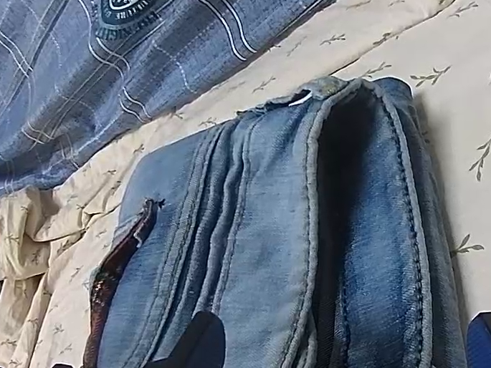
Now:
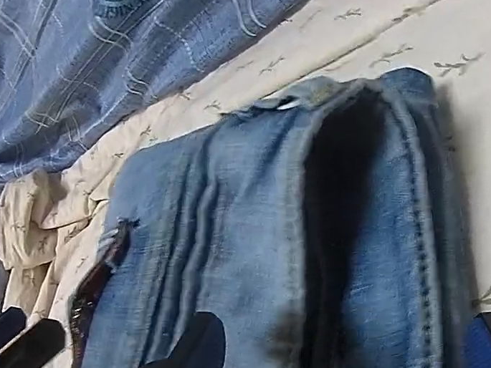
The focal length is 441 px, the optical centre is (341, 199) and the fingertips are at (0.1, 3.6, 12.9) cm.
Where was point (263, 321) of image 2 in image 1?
[281, 270]
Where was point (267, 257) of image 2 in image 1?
[284, 218]
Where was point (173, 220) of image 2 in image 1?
[200, 196]
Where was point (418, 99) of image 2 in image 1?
[400, 101]
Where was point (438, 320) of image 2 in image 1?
[425, 256]
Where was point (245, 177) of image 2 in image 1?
[266, 155]
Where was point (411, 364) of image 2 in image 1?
[405, 291]
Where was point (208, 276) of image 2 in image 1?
[232, 238]
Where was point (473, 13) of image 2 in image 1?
[442, 36]
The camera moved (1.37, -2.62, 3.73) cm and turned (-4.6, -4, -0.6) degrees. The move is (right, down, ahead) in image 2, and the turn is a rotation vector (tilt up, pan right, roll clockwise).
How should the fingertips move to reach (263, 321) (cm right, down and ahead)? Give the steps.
Same point in image 1: (281, 270)
Lens distortion: small
Without the rotation = (281, 270) rotated by (4.6, 4, 0.6) degrees = (312, 233)
Shift in y = 233 - 321 = -88 px
Pixels from centre = 233 - 199 = 34 px
Depth = (focal length × move down - pixels from centre × move ahead) / shift = (441 × (-2.62) - 34 × 3.73) / (-88) = (-1155.42 - 126.82) / (-88) = -1282.24 / (-88) = 14.6 cm
Right of the camera ≈ -2.7 cm
Down from the camera ≈ 4.2 cm
From the fingertips = (right, down, depth) - fingertips = (-2.7, 4.2, 14.6) - (0.1, 3.6, 12.9) = (-2.8, 0.6, 1.7) cm
Between the fingers? no
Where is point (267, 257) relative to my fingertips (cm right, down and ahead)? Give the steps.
Same point in image 1: (284, 218)
Lens distortion: small
Without the rotation = (284, 218) rotated by (4.6, 4, 0.6) degrees = (315, 182)
Shift in y = 182 - 257 = -75 px
Pixels from centre = 182 - 199 = -17 px
Depth = (focal length × move down - pixels from centre × move ahead) / shift = (441 × (-2.62) - (-17) × 3.73) / (-75) = (-1155.42 - (-63.41)) / (-75) = -1092.01 / (-75) = 14.6 cm
Right of the camera = (x - centre x) × depth / focal length = (267 - 341) × 14.6 / 441 = -2.4 cm
Down from the camera = (y - centre y) × depth / focal length = (257 - 199) × 14.6 / 441 = 1.9 cm
From the fingertips = (right, down, depth) - fingertips = (-2.4, 1.9, 14.6) - (0.1, 3.6, 12.9) = (-2.5, -1.7, 1.7) cm
Between the fingers? no
